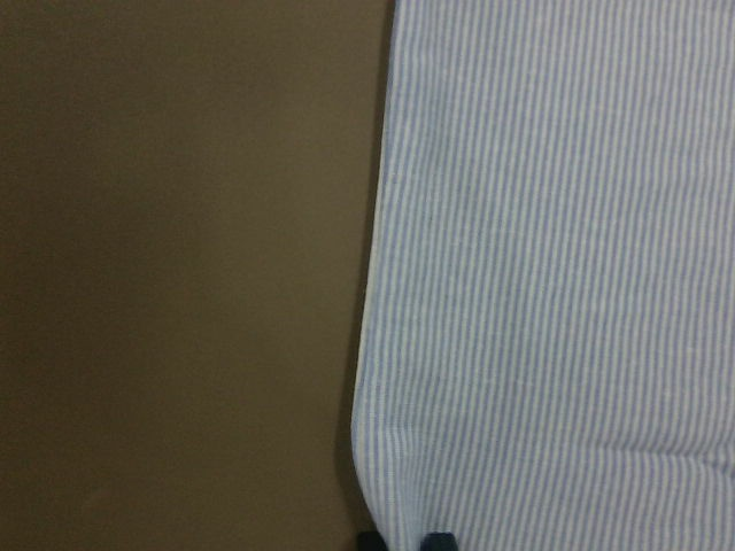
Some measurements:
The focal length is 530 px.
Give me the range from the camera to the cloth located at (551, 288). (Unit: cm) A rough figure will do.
15 cm

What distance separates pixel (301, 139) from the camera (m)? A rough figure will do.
0.16 m

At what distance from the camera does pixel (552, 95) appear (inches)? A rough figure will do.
6 in

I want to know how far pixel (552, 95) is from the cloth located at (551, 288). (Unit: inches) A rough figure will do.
2 in

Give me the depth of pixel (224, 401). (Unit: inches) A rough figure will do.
6 in

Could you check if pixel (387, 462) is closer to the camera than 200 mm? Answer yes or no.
yes

